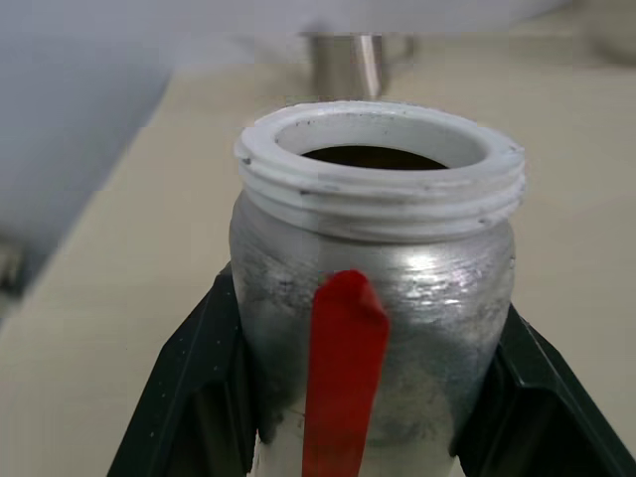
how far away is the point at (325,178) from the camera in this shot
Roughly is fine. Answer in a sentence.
The camera is separated from the point at (325,178) by 5cm.
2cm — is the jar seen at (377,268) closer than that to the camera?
No.
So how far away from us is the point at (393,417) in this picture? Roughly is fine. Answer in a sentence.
The camera's distance to the point at (393,417) comes out to 6cm.
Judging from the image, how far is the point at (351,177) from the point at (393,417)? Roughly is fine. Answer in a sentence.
In the real scene, the point at (351,177) and the point at (393,417) are separated by 4cm, point to point.
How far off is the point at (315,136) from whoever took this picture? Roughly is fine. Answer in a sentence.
The camera is separated from the point at (315,136) by 7cm.
